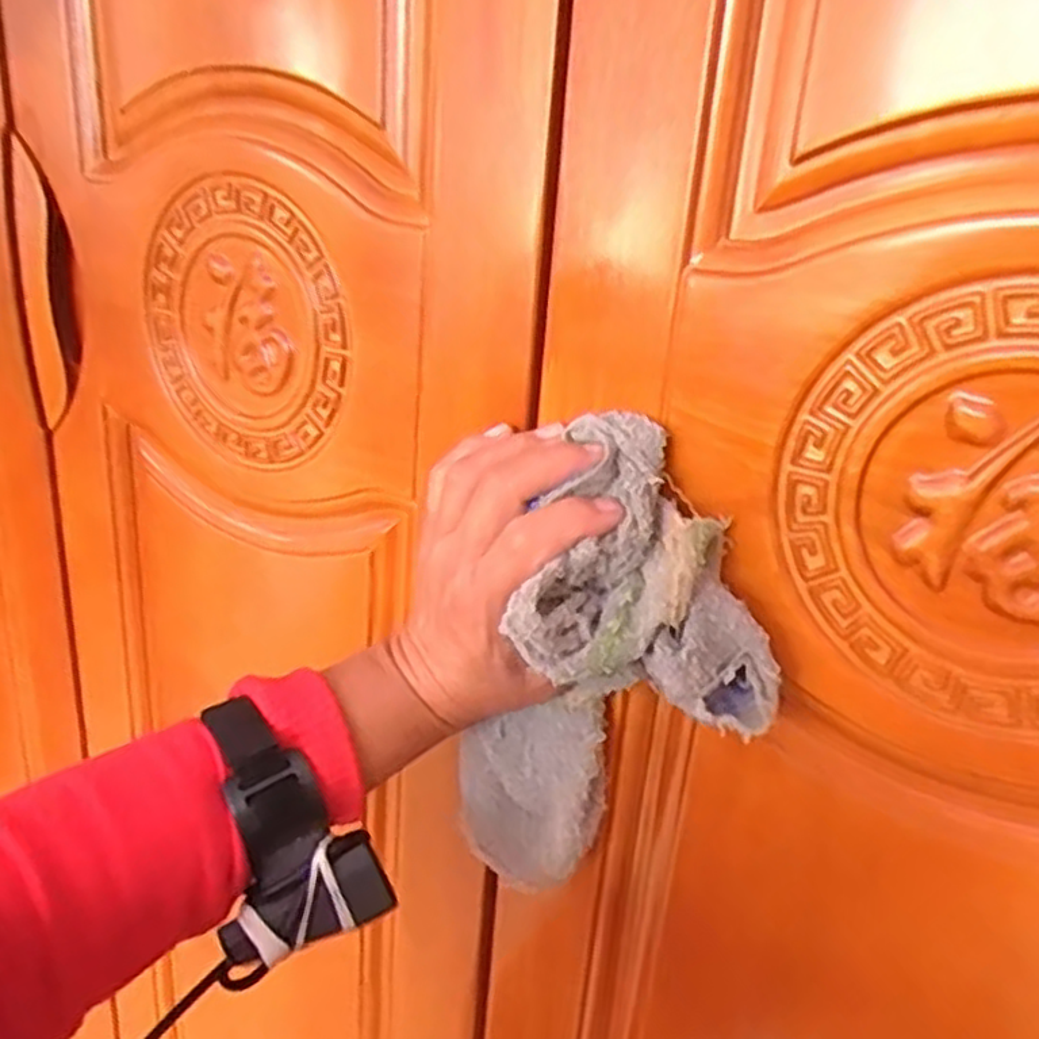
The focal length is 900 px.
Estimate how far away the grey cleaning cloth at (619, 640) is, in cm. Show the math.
Opposite edges: (662, 427), (519, 889)
True size ≈ 20.7 cm
Size in the image = √((662 - 519)² + (889 - 427)²) = 484 px
Distance from the camera = focal length · true size / size in the image = 900 · 20.7 / 484 = 38.5 cm
